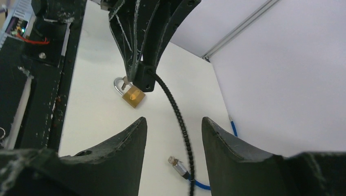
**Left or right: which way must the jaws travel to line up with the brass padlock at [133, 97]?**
Left.

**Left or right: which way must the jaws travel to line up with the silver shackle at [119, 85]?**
Left.

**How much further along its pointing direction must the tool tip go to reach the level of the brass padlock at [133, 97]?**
25.6 centimeters.

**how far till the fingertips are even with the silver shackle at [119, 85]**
28.8 centimeters.

